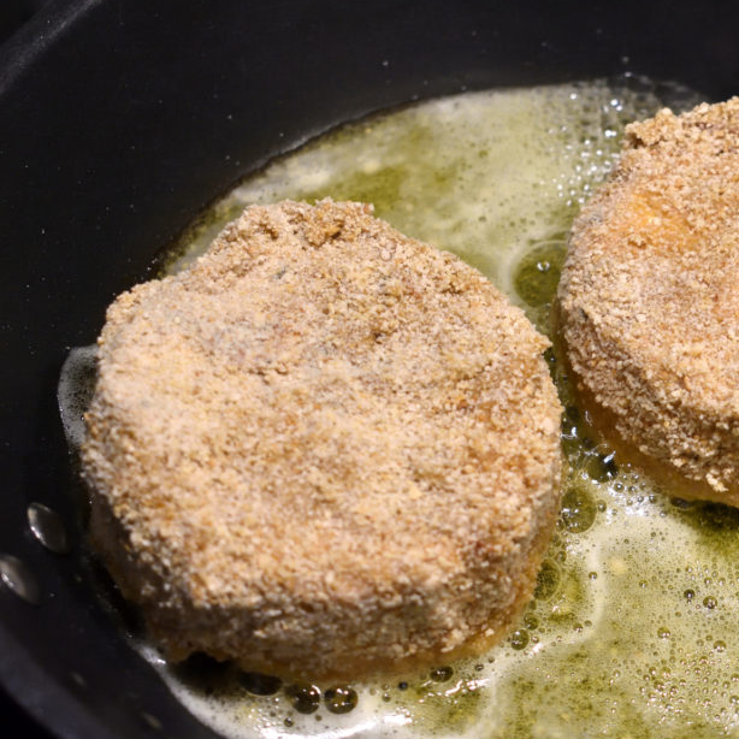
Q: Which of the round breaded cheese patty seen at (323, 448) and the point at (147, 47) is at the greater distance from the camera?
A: Between the round breaded cheese patty seen at (323, 448) and the point at (147, 47), the more distant from the lens is the point at (147, 47).
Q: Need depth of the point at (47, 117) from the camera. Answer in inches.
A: Measured from the camera, the point at (47, 117) is 14.5 in away.
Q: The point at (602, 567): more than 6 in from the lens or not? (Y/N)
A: Y
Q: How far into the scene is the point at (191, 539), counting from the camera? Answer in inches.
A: In camera coordinates, the point at (191, 539) has a depth of 12.6 in.
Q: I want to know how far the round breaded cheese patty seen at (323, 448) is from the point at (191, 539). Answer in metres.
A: The segment joining the round breaded cheese patty seen at (323, 448) and the point at (191, 539) has a length of 0.030 m.
